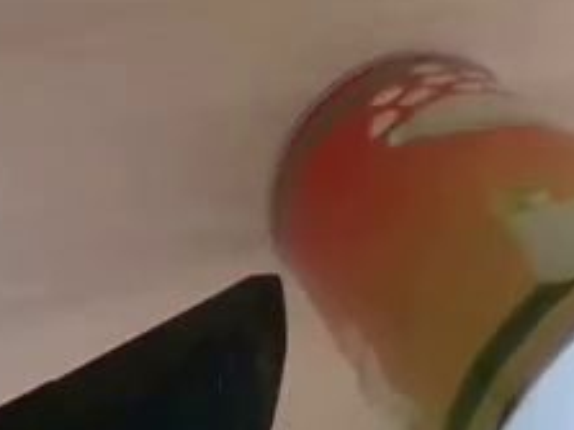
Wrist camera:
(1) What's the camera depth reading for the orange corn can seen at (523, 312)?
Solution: 11.0cm
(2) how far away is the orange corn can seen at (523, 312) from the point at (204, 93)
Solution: 8.9cm
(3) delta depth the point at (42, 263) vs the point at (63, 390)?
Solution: 10.1cm
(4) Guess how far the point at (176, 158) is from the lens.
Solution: 18.0cm
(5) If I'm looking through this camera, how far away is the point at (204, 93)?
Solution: 17.5cm
